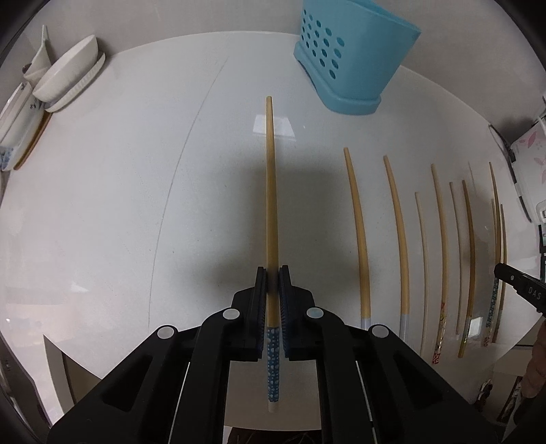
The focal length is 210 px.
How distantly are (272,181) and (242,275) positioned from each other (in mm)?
81

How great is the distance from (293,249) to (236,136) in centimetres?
12.1

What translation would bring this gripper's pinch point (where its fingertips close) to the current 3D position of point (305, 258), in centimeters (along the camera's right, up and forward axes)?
(2.8, 0.8, 3.3)

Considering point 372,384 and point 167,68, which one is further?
point 167,68

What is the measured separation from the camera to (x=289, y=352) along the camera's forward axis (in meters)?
0.06

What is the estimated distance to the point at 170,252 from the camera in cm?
15.9

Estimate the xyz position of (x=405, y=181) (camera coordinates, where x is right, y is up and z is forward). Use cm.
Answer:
(14.7, 4.7, 19.0)

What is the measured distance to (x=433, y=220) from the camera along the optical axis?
0.18 m

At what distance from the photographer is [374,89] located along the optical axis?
6.77 inches

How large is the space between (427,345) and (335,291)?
13.3 centimetres

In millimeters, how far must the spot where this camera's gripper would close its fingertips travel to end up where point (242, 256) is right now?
39

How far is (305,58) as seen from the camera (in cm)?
22.3

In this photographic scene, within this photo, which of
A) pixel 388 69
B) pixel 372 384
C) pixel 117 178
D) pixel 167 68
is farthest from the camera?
pixel 167 68

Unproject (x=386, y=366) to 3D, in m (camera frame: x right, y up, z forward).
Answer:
(0.035, -0.043, 0.046)

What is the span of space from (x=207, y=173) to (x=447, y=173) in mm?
294

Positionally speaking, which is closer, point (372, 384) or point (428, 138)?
point (372, 384)

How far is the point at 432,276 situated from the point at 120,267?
0.30m

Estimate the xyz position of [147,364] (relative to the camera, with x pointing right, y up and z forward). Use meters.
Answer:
(-0.041, -0.046, 0.049)

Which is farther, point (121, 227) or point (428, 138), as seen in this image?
point (428, 138)

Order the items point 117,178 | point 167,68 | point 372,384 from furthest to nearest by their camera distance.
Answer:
point 167,68 → point 117,178 → point 372,384

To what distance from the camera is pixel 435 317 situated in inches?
6.00

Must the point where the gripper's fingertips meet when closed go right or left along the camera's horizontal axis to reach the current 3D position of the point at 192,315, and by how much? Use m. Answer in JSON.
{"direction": "left", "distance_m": 0.061}

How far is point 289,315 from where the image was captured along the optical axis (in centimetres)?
7.8

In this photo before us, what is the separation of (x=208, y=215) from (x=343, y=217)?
0.12 meters

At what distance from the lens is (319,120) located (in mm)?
203

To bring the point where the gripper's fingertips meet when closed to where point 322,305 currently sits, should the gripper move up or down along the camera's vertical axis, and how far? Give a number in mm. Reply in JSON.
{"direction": "down", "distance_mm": 29}

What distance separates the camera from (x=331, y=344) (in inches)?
2.33
